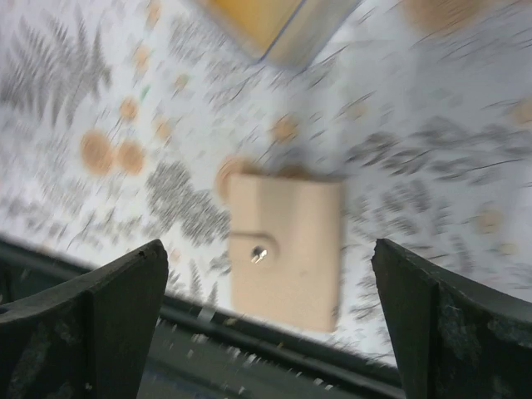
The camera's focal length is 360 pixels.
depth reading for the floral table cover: 0.306m
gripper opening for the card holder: 0.080m
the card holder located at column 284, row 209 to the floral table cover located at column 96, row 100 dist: 0.196m
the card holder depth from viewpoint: 0.241m
